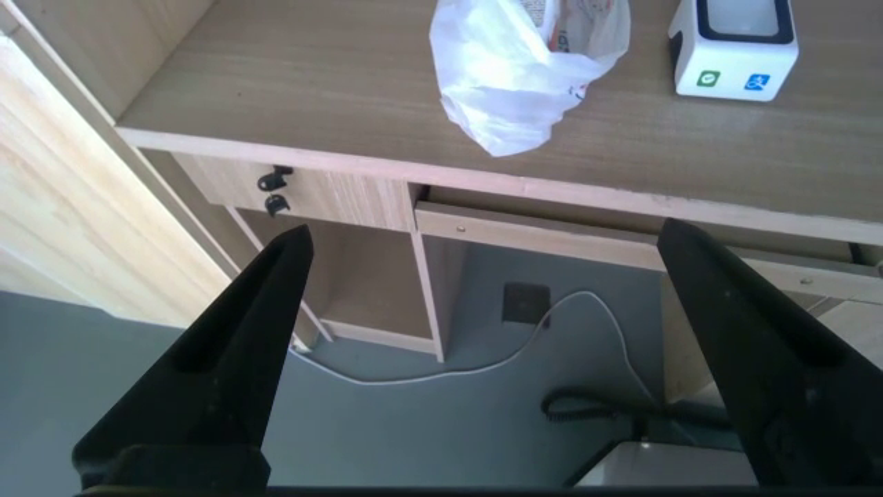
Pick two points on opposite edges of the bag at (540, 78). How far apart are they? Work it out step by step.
Physical span ≈ 14.2 cm
Edges: (438, 78), (598, 78)
Apparent span = 598 - 438 = 160 px
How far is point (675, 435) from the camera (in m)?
0.96
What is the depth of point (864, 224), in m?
0.39
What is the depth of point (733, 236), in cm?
45.8
